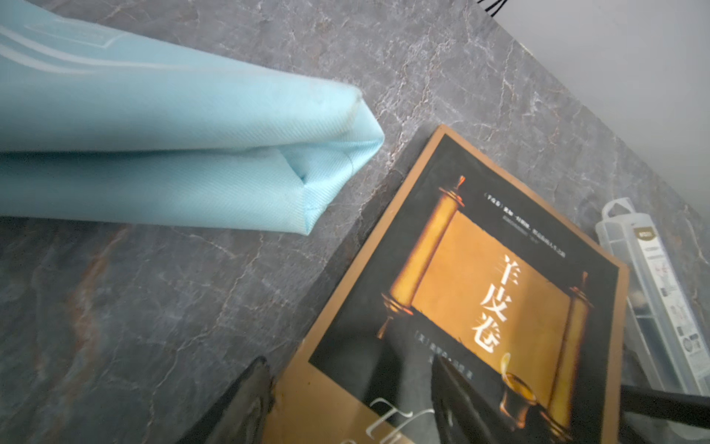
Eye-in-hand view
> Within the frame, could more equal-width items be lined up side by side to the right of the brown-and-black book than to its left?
no
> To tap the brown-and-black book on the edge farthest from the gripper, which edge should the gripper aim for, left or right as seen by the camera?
right
